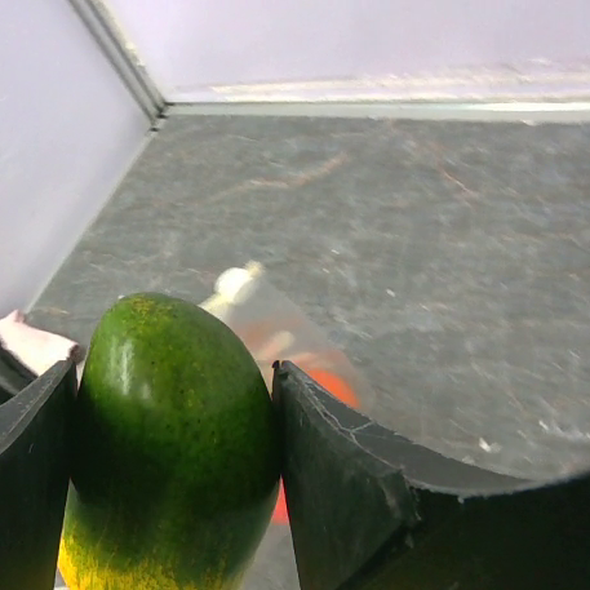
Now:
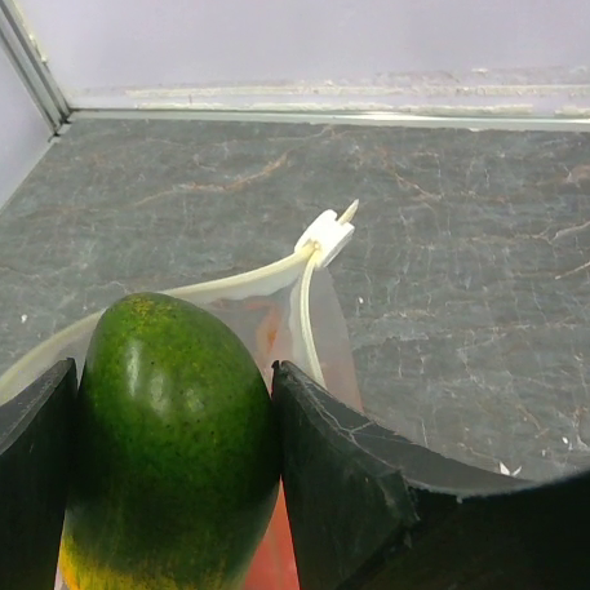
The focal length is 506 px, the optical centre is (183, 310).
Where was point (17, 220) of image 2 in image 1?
[118, 211]
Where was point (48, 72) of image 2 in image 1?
[145, 74]
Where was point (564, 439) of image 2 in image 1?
[542, 423]
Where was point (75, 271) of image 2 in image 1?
[162, 259]
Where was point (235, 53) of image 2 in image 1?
[304, 53]
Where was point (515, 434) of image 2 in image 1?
[500, 416]
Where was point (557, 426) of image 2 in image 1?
[539, 412]
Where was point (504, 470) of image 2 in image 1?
[484, 445]
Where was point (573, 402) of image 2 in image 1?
[558, 392]
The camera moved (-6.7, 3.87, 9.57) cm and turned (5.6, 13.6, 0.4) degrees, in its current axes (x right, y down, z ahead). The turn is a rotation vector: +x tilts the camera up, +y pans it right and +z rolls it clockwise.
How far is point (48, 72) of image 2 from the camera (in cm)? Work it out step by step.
Same point in image 1: (145, 74)
Lens distortion: small
Corrected for the turn = (145, 74) rotated by (-5.6, -13.6, -0.4) degrees = (22, 123)
Shift in y = 123 − 72 = 51 px
Pixels from centre = 123 − 310 = -187 px
Depth = (focal length × move down − pixels from centre × move ahead) / shift = (506 × 3.87 − (-187) × 9.57) / 51 = (1958.22 − (-1789.59)) / 51 = 3747.81 / 51 = 73.5 cm
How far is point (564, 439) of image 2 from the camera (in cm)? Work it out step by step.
Same point in image 1: (542, 423)
Lens distortion: too large to triangulate
Estimated depth ≈ 31.3 cm
